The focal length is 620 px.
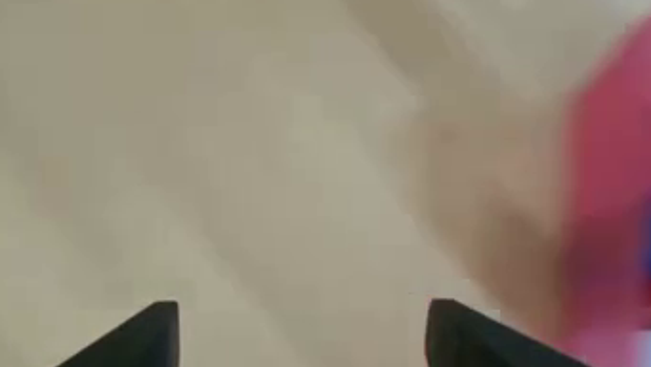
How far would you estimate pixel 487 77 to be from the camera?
355 mm

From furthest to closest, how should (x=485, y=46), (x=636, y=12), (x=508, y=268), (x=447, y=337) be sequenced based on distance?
1. (x=636, y=12)
2. (x=485, y=46)
3. (x=508, y=268)
4. (x=447, y=337)

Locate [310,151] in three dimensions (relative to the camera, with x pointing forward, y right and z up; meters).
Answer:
(0.316, -0.009, 0.016)

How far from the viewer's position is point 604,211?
29.9 cm

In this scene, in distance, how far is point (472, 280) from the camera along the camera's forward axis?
1.034 ft

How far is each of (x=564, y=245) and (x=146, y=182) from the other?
0.212 meters

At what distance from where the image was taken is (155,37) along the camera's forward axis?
0.315 metres

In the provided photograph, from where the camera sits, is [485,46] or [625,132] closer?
[625,132]

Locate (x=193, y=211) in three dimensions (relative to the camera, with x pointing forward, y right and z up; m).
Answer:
(0.292, -0.063, -0.013)

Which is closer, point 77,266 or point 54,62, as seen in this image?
point 77,266

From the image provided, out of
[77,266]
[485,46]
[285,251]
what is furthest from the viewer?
[485,46]

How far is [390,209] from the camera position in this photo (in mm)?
317

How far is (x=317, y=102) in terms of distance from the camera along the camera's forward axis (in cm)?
32.5

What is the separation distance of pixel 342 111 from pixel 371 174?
0.036m

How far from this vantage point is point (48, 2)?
30.7 cm

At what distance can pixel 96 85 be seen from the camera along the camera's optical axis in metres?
0.300

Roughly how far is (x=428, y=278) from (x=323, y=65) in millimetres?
122

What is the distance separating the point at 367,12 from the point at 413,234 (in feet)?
0.409

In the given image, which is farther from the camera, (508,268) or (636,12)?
(636,12)

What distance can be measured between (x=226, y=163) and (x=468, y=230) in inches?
4.99

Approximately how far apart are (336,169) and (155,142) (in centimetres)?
9.1

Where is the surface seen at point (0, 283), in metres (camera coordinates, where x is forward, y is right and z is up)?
(0.260, -0.145, -0.044)

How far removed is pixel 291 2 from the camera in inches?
13.38
